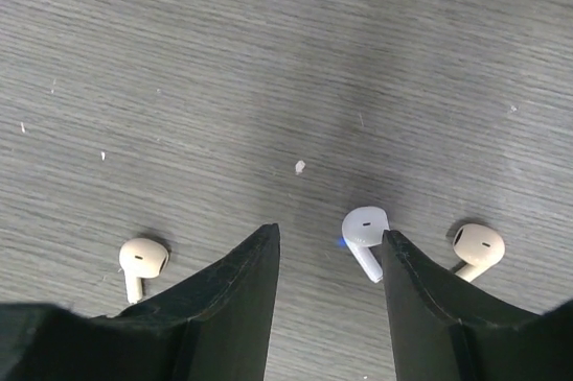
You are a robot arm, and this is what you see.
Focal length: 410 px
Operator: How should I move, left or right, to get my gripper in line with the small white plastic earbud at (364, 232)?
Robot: Right
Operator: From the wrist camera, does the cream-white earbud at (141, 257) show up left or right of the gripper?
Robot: Left
